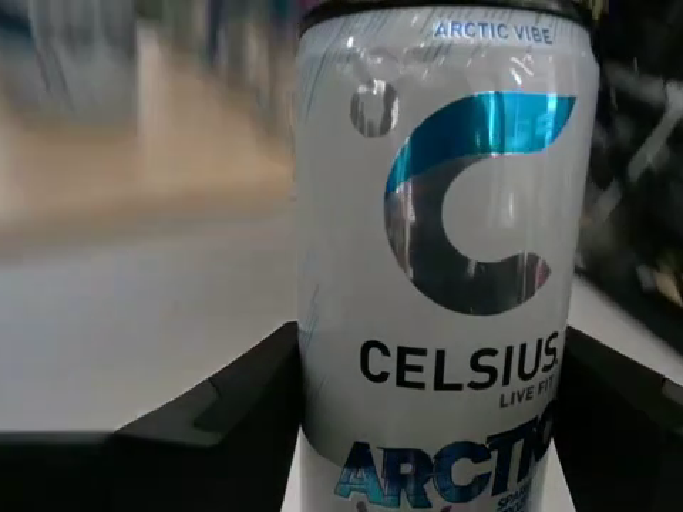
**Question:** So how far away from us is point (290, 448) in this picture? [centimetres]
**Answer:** Approximately 8.6 cm.

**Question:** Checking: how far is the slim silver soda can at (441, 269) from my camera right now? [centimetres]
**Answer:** Approximately 7.0 cm.

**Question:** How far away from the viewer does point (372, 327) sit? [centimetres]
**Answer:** Approximately 7.4 cm.

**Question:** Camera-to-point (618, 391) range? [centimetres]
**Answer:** Approximately 6.7 cm.

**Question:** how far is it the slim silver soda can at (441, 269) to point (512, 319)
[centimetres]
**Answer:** Approximately 1.5 cm.

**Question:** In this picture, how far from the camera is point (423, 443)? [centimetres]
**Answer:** Approximately 7.6 cm.

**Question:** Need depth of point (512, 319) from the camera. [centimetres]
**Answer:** Approximately 7.2 cm.

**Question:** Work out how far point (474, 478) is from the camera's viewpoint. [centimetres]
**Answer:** Approximately 7.7 cm.

